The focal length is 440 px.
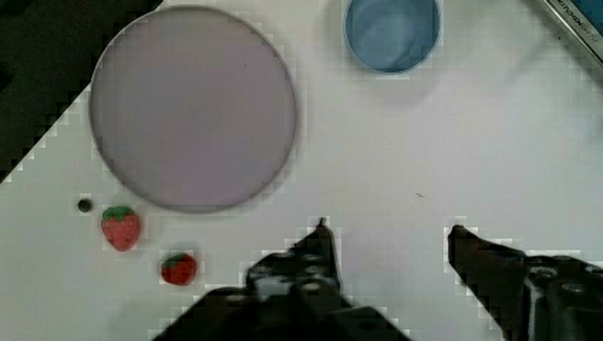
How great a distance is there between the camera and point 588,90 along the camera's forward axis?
0.513 metres

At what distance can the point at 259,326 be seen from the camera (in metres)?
0.102

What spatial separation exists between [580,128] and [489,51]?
13.8 centimetres

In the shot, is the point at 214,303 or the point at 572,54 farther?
the point at 572,54

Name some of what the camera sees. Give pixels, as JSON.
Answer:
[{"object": "large white flat table", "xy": [398, 149]}]

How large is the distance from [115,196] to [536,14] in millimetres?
535

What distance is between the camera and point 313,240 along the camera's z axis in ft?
0.468

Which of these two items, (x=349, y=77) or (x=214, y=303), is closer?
(x=214, y=303)

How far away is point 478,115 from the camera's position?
0.513 metres

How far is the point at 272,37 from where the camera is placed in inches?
20.17

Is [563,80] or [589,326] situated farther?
[563,80]

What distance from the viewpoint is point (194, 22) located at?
47.9cm

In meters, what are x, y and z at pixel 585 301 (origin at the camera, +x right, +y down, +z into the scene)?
(0.066, 0.032, 0.105)

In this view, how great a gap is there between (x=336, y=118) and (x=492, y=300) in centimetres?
37.9

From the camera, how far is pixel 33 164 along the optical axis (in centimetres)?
50.7

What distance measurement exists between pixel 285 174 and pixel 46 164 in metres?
0.276

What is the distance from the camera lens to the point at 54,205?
0.507 m

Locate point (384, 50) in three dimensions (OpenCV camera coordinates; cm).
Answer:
(8.7, -13.3, 50.3)
